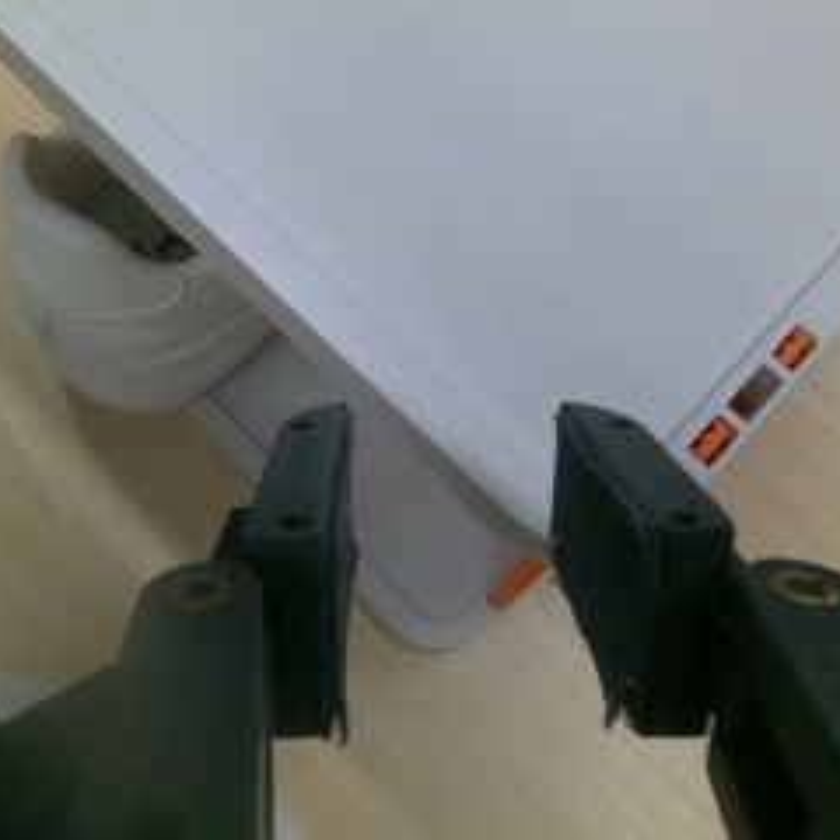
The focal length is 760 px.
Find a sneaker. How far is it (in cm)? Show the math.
Location: (148, 327)
Edge pixels: (0, 184), (206, 389)
Size in pixels = √((206 - 0)² + (389 - 184)²) = 291 px
Physical size ≈ 9.9 cm
Distance = focal length × physical size / size in pixels = 760 × 9.9 / 291 = 25.9 cm
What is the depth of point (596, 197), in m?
0.149
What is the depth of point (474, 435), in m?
0.127
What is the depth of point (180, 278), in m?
0.230
